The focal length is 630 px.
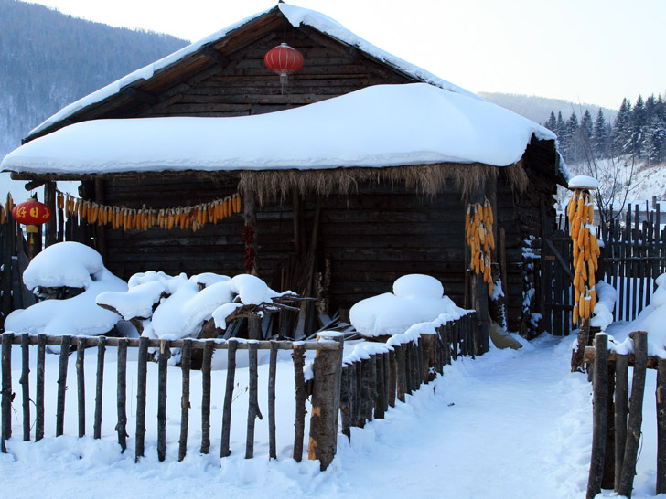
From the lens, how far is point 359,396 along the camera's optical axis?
197 inches

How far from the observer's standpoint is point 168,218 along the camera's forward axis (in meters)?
11.2

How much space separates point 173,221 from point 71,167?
81.6 inches

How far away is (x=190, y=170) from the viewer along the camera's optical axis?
10.1m

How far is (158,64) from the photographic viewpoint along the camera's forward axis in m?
11.9

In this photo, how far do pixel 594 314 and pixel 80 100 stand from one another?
10131mm

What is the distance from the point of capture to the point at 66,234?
39.3ft

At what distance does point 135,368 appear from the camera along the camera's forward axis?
25.4ft

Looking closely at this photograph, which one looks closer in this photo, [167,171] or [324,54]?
[167,171]

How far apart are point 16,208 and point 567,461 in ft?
31.9

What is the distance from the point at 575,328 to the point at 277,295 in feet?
27.7

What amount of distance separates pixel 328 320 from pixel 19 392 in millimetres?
5932

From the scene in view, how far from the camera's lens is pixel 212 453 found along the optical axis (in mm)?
4567

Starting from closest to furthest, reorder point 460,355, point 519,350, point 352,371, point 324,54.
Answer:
point 352,371, point 460,355, point 519,350, point 324,54

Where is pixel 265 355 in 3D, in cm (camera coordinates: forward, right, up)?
(861, -92, -146)

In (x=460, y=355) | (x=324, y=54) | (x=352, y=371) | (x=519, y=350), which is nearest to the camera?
(x=352, y=371)

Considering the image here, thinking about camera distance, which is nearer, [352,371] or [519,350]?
[352,371]

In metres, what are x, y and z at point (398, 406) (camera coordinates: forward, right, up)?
(5.82, 0.61, -1.45)

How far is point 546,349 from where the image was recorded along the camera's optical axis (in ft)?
35.7

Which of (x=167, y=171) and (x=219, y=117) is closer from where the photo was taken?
(x=167, y=171)

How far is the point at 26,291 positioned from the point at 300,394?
8201 mm

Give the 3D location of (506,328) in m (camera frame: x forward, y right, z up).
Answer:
(11.28, 3.12, -1.43)

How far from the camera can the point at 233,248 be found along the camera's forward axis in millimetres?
12756
